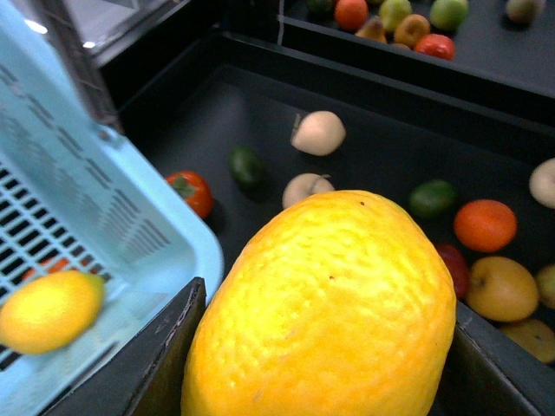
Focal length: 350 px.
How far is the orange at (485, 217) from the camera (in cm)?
54.5
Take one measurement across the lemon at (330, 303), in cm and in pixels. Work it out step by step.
Physical size: about 5.4 cm
Endpoints: (210, 303), (455, 303)
Apparent size = 455 - 210 = 245 px
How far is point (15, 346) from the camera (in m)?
0.302
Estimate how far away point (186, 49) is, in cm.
78.3
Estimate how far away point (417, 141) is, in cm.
69.6
